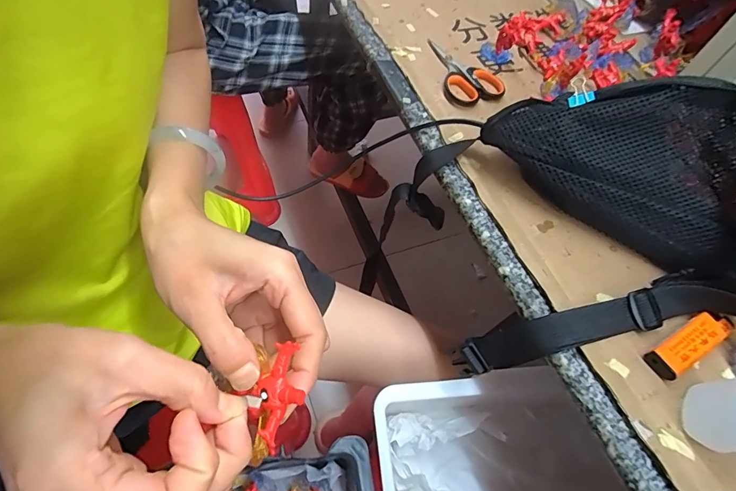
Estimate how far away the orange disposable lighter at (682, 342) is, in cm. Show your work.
Opposite edges: (655, 373), (725, 318)
Actual span across the line of sight ≈ 6.7 cm
Apparent span = √((725 - 655)² + (373 - 318)²) = 89 px
Focal length ≈ 400 px
Depth = focal length × actual span / apparent span = 400 × 6.7 / 89 = 30.1 cm
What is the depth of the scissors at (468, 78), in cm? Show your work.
Opposite edges: (429, 46), (504, 85)
Actual span across the line of sight ≈ 10.0 cm
Apparent span = √((504 - 429)² + (85 - 46)²) = 85 px
Depth = focal length × actual span / apparent span = 400 × 10.0 / 85 = 47.1 cm
